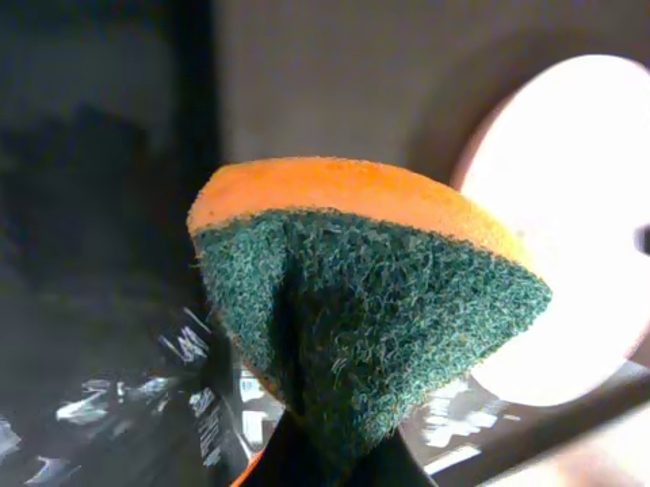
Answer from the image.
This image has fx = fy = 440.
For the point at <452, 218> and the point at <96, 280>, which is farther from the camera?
The point at <96, 280>
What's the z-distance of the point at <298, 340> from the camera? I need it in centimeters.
Approximately 7.2cm
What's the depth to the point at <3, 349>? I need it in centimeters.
Approximately 14.3cm
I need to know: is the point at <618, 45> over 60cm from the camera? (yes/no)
No
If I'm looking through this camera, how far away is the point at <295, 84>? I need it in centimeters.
Approximately 16.7cm
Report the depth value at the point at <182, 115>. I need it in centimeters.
Approximately 15.2cm
